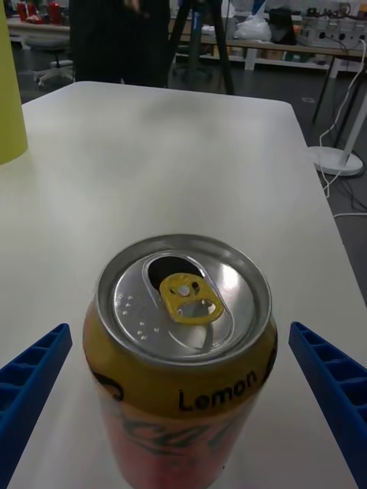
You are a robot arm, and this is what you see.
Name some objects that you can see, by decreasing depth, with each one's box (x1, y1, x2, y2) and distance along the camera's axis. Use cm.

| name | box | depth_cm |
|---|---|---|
| office chair | [24, 37, 73, 86] | 354.7 |
| white stand base | [309, 147, 363, 176] | 233.7 |
| white plastic bag | [235, 4, 271, 41] | 226.0 |
| red can | [49, 2, 62, 24] | 220.5 |
| white power cable | [319, 39, 367, 199] | 210.0 |
| black tripod | [168, 0, 234, 95] | 125.8 |
| yellow soda can | [83, 235, 278, 489] | 8.8 |

